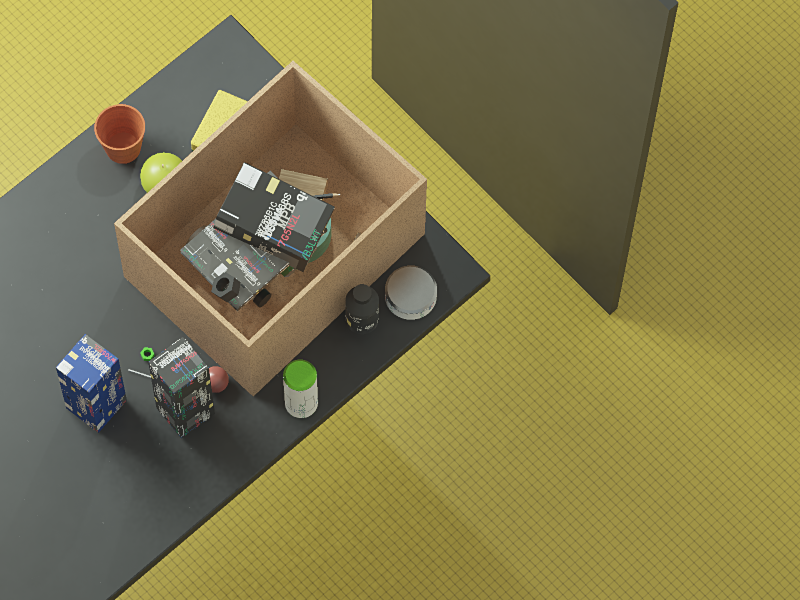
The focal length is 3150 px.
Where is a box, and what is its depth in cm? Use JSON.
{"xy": [91, 383], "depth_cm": 489.6}
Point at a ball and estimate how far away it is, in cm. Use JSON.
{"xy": [218, 379], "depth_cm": 505.8}
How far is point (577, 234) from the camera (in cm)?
577.0
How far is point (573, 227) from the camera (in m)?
5.761
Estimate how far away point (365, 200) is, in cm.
522.0
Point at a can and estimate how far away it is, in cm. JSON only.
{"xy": [410, 292], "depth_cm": 512.4}
